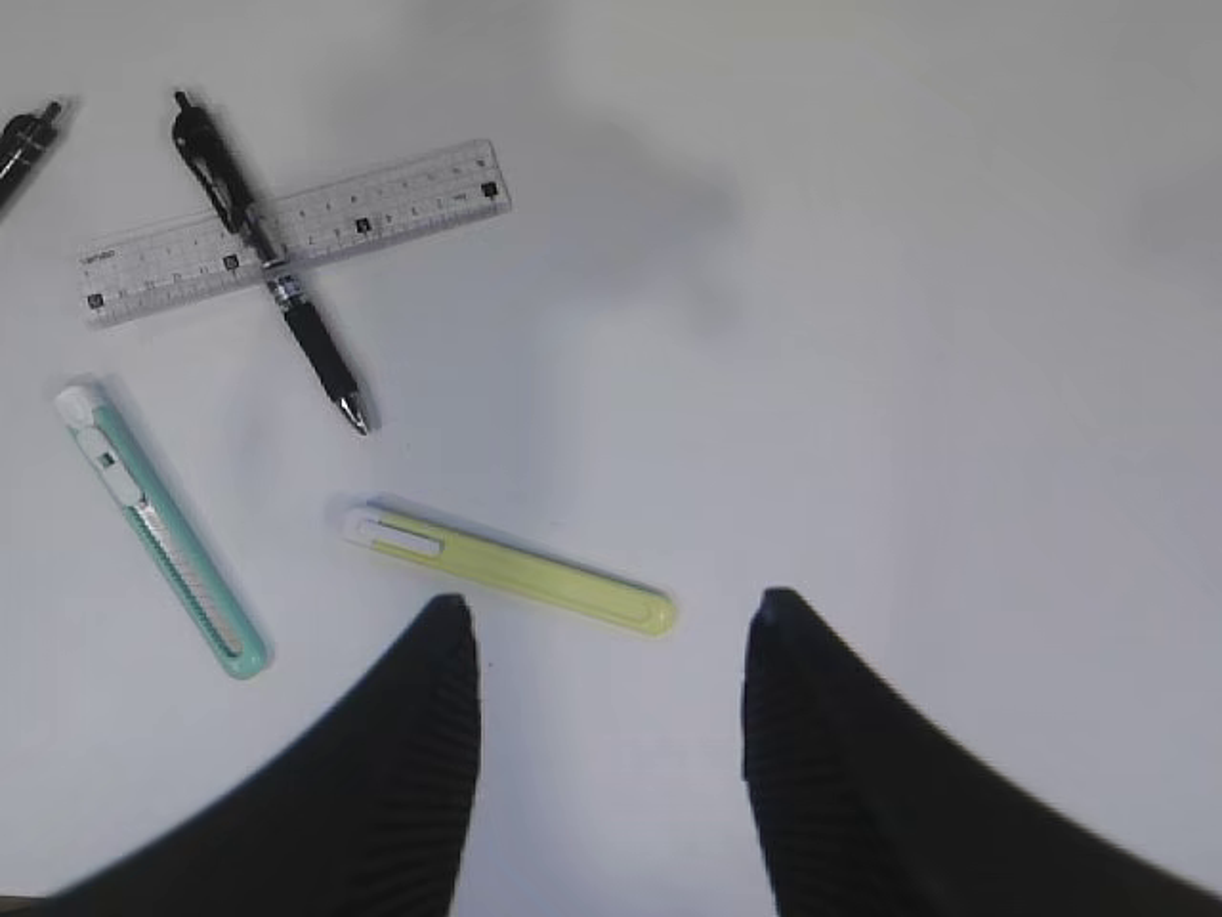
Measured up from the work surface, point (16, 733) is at 0.0cm.
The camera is 36.1cm above the work surface.
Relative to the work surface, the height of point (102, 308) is 1.9cm.
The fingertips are 24.0cm off the work surface.
